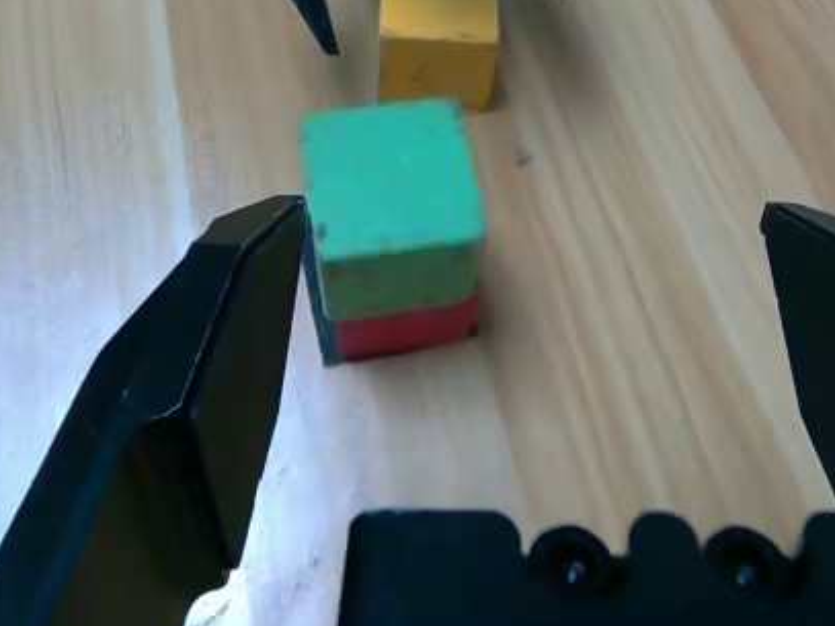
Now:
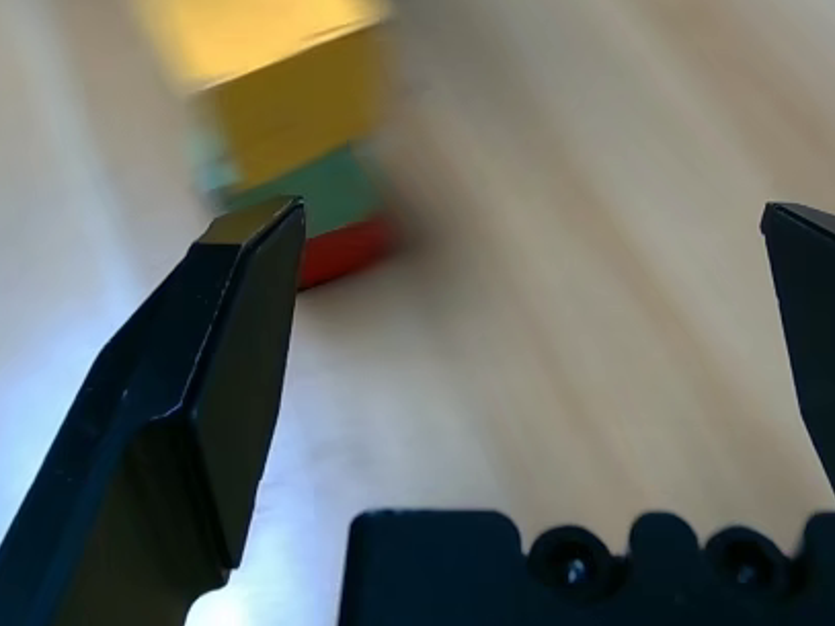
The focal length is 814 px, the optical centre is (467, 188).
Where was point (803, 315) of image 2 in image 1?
on the gripper
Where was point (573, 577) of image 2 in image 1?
on the gripper
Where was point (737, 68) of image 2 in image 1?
out of view
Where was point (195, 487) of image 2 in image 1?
on the gripper
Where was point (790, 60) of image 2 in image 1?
out of view
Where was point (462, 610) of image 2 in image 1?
on the gripper
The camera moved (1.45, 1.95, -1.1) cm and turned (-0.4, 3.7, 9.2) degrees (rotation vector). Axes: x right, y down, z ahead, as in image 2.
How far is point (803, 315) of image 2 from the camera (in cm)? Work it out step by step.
In image 1: it moves with the camera, so can't triangulate
Estimated depth ~ 11.7 cm
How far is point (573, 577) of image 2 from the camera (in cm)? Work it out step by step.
In image 1: it moves with the camera, so can't triangulate
Estimated depth ~ 6.3 cm
